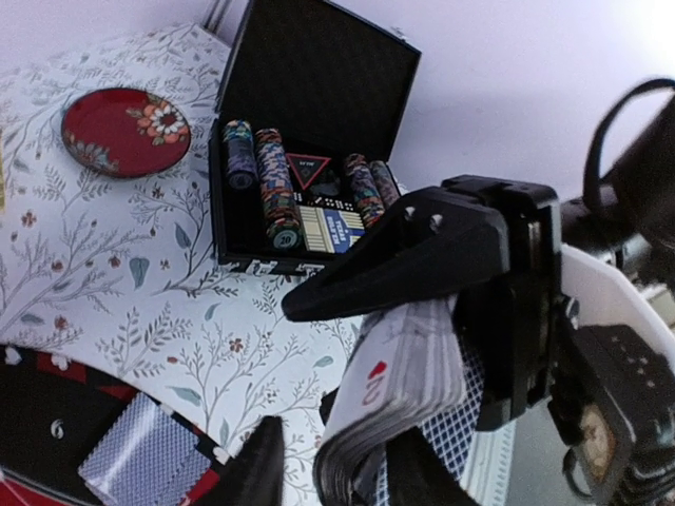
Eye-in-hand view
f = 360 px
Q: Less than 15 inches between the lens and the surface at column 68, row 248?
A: yep
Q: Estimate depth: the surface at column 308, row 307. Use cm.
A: 12.0 centimeters
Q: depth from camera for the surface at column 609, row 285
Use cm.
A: 9.5 centimeters
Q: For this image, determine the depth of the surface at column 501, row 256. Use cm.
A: 10.4 centimeters
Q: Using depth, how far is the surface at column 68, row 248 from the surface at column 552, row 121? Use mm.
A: 692 millimeters
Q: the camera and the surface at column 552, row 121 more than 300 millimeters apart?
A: yep
